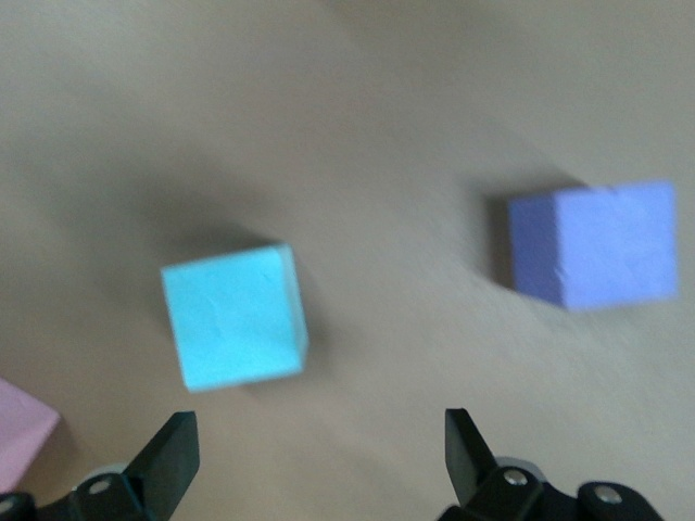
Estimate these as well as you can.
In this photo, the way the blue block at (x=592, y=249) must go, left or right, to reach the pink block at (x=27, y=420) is left.
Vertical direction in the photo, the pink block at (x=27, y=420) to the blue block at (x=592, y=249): up.
